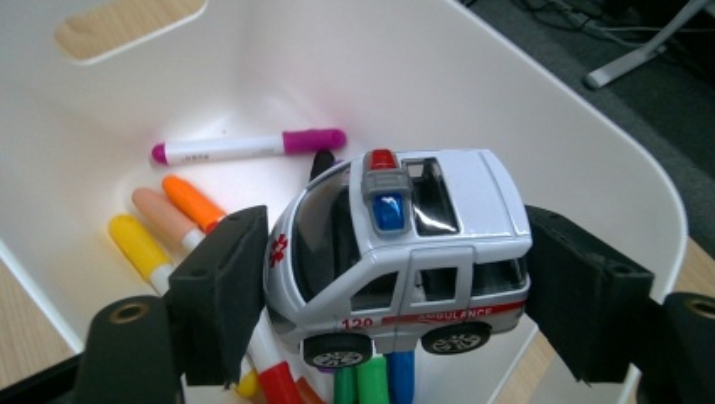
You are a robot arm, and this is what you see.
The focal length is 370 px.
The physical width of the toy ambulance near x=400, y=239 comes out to 60 millimetres.
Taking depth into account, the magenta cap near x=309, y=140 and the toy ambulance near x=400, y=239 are 208 millimetres apart.
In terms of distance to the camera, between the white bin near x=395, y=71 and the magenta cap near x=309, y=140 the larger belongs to the magenta cap.
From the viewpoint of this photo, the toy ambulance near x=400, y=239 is 74 millimetres away.
